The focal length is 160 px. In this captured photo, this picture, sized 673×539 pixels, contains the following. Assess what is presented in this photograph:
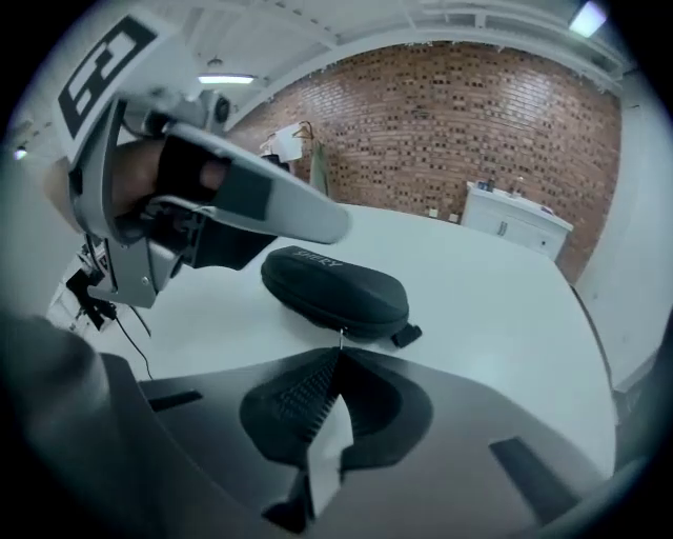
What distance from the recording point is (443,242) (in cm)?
29.9

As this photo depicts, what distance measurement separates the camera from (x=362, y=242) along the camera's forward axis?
0.32m

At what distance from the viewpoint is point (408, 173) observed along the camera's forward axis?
1639 millimetres

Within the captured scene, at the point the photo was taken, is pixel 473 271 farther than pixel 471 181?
No

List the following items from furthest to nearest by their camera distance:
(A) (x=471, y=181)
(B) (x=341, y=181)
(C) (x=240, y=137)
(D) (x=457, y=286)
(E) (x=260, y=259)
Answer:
(C) (x=240, y=137), (B) (x=341, y=181), (A) (x=471, y=181), (E) (x=260, y=259), (D) (x=457, y=286)

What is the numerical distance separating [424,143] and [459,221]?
96.5cm

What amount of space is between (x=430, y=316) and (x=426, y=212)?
6.619 ft

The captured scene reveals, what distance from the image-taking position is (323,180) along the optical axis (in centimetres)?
195.1

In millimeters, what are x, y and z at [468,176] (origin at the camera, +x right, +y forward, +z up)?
(1369, 1261, 984)

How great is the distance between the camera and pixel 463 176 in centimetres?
129.6

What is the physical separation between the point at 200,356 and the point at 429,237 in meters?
0.44

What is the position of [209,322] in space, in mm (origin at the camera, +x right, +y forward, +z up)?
(-169, 170, -70)

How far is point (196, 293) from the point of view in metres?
0.22

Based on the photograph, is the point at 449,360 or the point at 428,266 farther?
the point at 428,266

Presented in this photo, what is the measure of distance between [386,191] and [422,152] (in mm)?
651

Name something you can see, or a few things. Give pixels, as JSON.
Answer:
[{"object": "smooth black oval glasses case", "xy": [334, 290]}]

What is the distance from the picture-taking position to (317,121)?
6.106 ft

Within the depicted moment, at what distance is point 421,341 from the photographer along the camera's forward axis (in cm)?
14.0
